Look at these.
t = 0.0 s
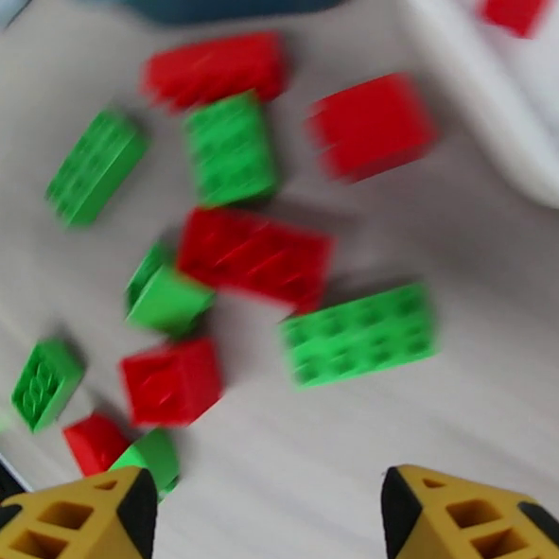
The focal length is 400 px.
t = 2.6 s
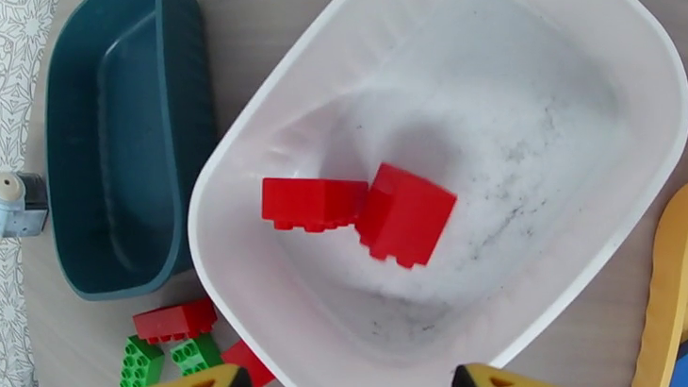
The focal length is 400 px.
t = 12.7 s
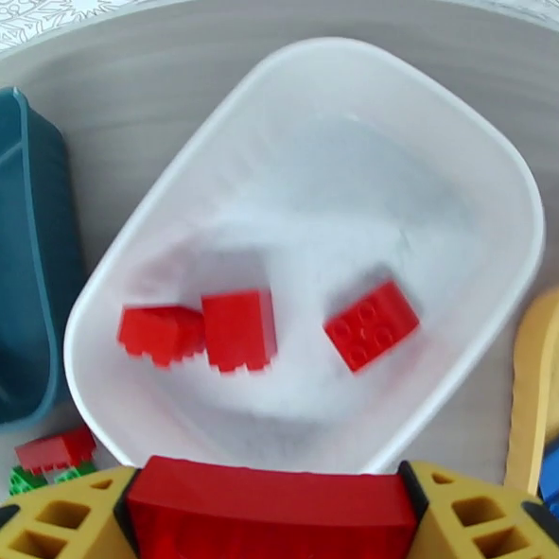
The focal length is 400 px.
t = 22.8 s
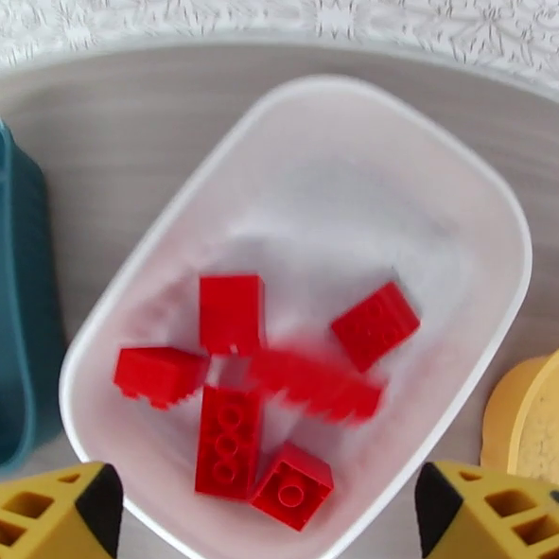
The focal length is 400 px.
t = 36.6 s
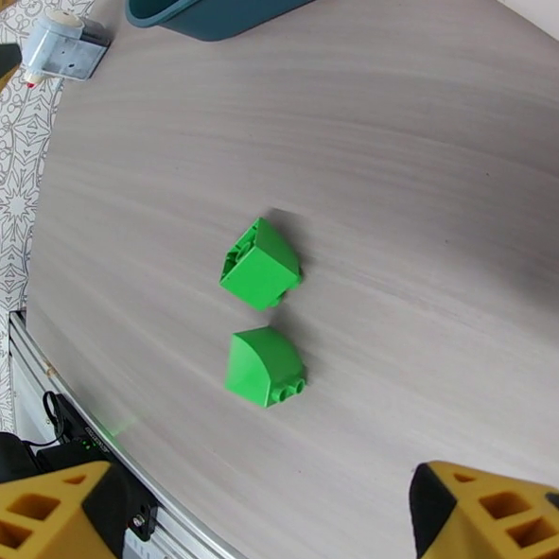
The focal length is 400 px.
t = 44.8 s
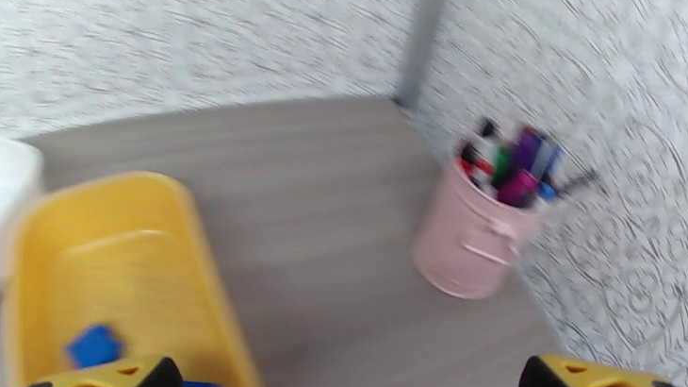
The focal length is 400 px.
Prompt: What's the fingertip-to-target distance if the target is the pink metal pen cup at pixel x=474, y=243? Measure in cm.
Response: 22.7 centimeters

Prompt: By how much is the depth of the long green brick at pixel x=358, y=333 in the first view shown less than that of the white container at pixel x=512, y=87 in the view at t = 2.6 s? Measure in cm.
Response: 3.6 centimeters

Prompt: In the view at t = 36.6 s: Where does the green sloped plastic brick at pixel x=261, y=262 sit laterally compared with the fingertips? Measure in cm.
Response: Left by 0.9 centimeters

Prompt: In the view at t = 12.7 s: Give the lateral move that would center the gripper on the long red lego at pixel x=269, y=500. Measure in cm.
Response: Left by 0.4 centimeters

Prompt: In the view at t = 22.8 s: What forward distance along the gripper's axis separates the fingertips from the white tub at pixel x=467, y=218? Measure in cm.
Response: 12.3 centimeters

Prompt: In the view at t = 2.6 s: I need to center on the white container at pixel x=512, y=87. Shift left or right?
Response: Right

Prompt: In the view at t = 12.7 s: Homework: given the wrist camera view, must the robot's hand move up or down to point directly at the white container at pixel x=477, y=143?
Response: Up

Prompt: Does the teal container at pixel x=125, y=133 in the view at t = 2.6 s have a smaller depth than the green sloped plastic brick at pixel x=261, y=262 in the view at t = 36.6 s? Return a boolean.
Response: False

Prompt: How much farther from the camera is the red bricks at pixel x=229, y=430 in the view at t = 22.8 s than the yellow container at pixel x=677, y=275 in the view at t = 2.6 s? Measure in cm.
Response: 8.0 centimeters

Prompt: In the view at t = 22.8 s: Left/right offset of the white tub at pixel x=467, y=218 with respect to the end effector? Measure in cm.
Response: Right by 9.6 centimeters

